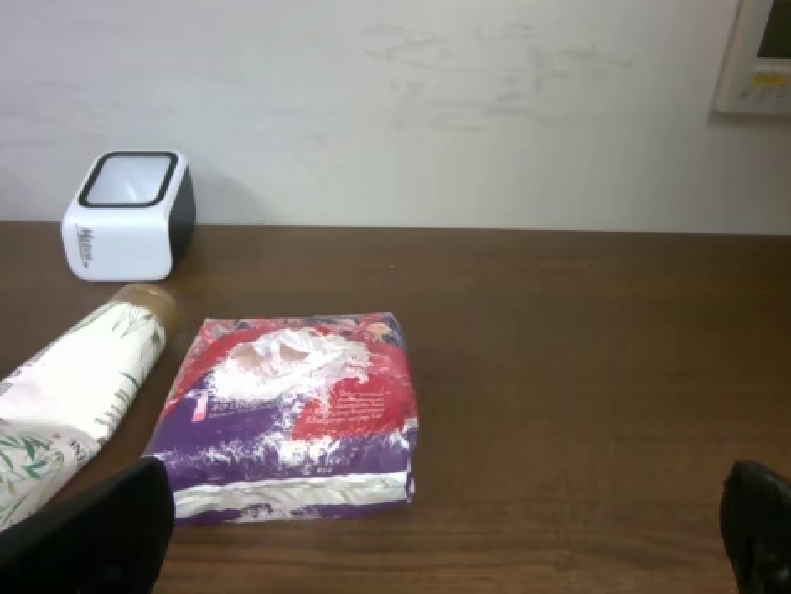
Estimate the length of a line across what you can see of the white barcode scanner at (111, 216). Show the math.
Real size ~ 11.4 cm
Opposite edges: (66, 216), (195, 216)
Size in the image = 195 - 66 = 129 px
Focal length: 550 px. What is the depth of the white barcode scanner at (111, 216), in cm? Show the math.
Distance from the camera = focal length * real size / size in the image = 550 * 11.4 / 129 = 48.6 cm
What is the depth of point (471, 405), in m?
0.37
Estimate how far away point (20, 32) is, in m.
0.51
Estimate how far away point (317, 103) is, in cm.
55.8
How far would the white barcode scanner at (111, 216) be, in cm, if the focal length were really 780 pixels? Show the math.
Distance from the camera = focal length * real size / size in the image = 780 * 11.4 / 129 = 68.9 cm
